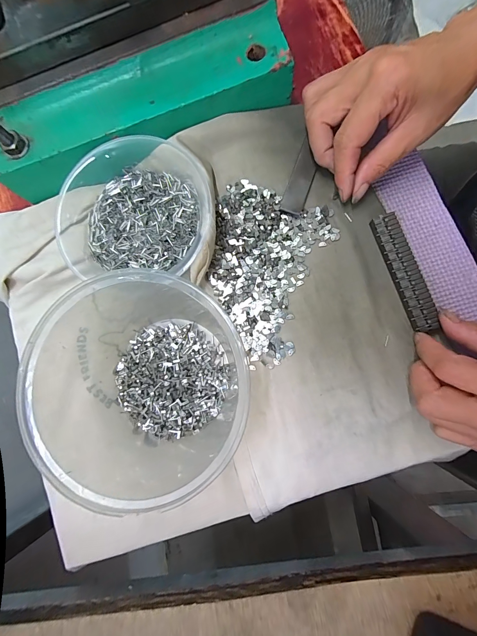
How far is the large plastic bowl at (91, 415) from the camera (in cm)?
21.0
